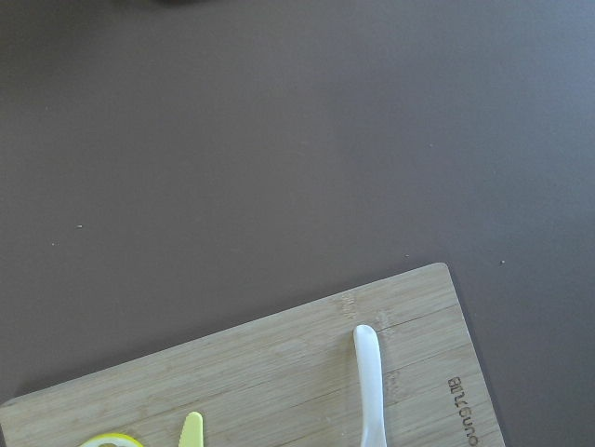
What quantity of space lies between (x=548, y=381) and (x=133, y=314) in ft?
1.08

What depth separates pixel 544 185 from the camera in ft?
1.22

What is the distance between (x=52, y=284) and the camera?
30.9cm

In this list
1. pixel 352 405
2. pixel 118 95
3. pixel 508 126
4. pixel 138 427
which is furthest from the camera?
pixel 508 126

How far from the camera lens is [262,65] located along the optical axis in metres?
0.35

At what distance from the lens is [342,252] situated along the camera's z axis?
34.0 cm

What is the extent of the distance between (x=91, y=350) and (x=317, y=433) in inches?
6.71

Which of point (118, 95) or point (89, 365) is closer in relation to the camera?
point (89, 365)

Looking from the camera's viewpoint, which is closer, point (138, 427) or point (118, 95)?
point (138, 427)

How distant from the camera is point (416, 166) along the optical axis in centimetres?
35.8

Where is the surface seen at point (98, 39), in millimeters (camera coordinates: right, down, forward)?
(-155, -145, 335)

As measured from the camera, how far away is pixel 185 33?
0.34m

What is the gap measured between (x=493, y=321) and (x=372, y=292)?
0.11 meters

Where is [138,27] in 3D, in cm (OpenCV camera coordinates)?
(-12.6, -15.7, 34.1)

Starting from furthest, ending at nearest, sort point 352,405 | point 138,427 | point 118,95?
point 118,95, point 352,405, point 138,427

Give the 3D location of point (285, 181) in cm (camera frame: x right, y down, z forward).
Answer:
(-1.0, -3.6, 34.2)

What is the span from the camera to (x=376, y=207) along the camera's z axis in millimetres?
349

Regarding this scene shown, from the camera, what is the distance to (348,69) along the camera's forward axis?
0.36 metres

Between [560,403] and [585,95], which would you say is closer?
[560,403]

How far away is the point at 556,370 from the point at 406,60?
0.28 meters

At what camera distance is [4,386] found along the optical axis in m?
0.30

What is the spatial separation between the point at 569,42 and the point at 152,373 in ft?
1.48

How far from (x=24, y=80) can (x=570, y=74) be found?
457 millimetres
